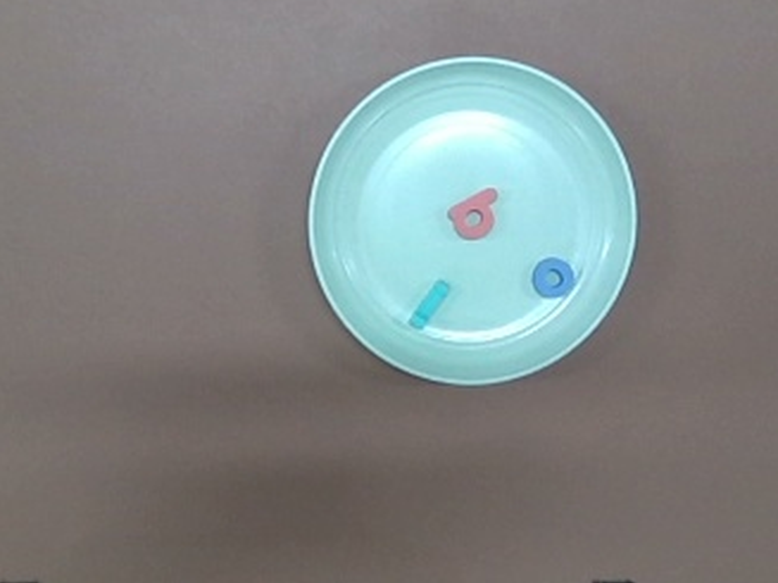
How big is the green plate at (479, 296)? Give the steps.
Physical size ≈ 19.6 cm
Edges: (326, 294), (617, 148)
Size in the image = √((617 − 326)² + (294 − 148)²) = 326 px
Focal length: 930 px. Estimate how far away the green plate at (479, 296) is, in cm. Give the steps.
Distance from the camera = focal length × physical size / size in the image = 930 × 19.6 / 326 = 55.9 cm
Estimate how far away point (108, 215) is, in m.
0.573
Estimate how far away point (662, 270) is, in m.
0.587
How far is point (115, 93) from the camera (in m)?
0.565
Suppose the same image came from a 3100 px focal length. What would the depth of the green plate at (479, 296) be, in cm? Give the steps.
Distance from the camera = focal length × physical size / size in the image = 3100 × 19.6 / 326 = 186.4 cm
